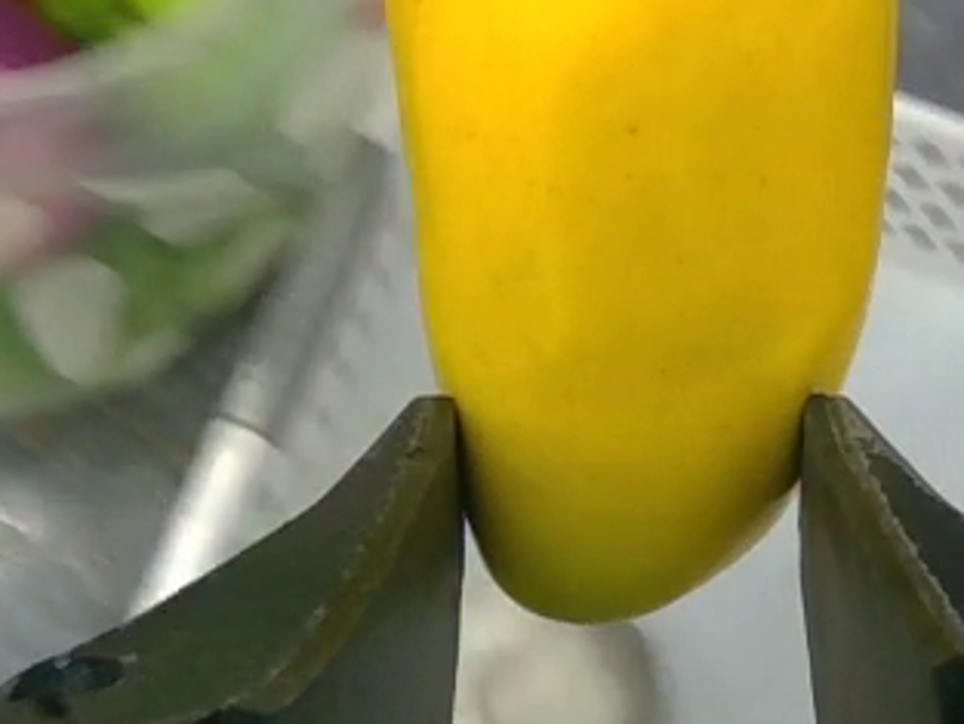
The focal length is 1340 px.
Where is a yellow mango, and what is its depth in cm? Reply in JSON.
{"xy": [642, 84], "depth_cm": 12.9}
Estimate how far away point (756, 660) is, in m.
0.391
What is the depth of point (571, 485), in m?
0.145
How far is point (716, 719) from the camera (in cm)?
38.4
